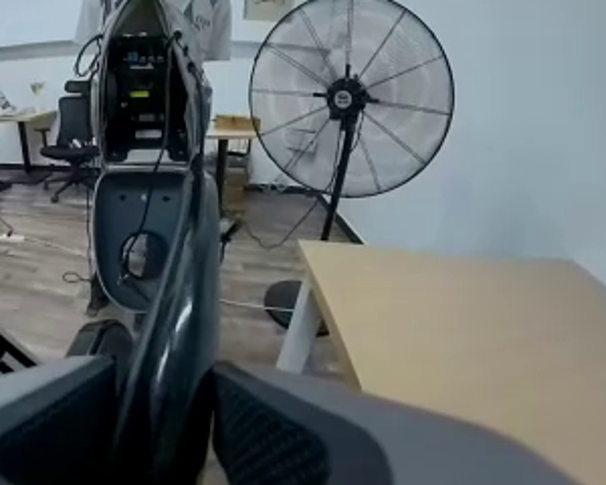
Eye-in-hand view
What's nearer the camera in this picture, the point at (x=299, y=277) or the point at (x=398, y=358)? Answer in a sentence.
The point at (x=398, y=358) is closest.
What's nearer the camera in this picture, the point at (x=384, y=27) or the point at (x=316, y=172)? Answer in a sentence.
The point at (x=384, y=27) is closest.
What's nearer the camera in this picture, the point at (x=277, y=160) or the point at (x=49, y=104)? Answer in a sentence.
The point at (x=277, y=160) is closest.
